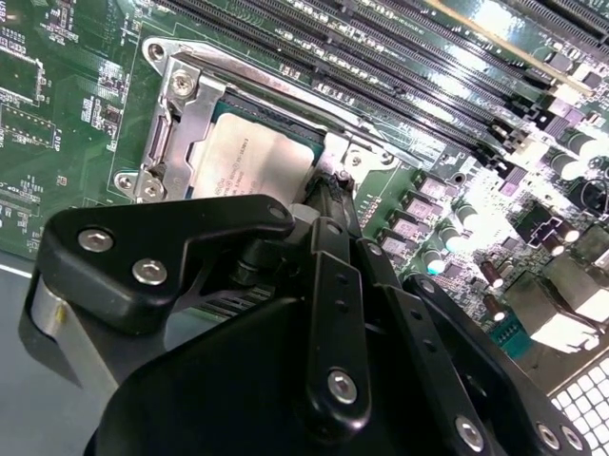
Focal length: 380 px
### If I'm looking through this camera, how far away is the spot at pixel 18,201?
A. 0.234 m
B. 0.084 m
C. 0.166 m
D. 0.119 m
C

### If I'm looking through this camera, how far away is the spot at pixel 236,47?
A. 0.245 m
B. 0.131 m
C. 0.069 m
B

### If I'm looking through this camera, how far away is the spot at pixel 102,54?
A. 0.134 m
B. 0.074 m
A

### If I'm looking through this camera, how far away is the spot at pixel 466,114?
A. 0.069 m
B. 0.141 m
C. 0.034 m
B

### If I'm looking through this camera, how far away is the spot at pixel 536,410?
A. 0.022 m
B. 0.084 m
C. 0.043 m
B

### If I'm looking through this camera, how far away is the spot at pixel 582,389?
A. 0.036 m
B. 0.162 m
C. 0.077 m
B

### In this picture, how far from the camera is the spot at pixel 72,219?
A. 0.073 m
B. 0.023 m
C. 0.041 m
A

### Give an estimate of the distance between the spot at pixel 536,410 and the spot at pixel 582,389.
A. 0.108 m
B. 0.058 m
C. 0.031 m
A

